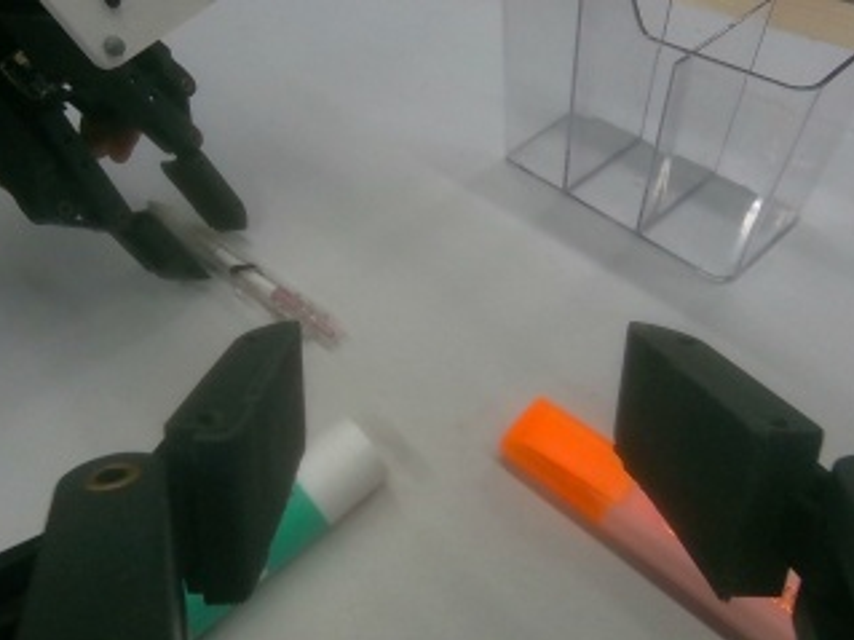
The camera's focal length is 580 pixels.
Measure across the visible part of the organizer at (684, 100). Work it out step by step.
Actual size ≈ 13.3 cm
Edges: (507, 140), (836, 140)
Size in pixels = 836 - 507 = 329 px
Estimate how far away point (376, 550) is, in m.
0.188
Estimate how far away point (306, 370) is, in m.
0.235
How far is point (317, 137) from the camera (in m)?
0.334
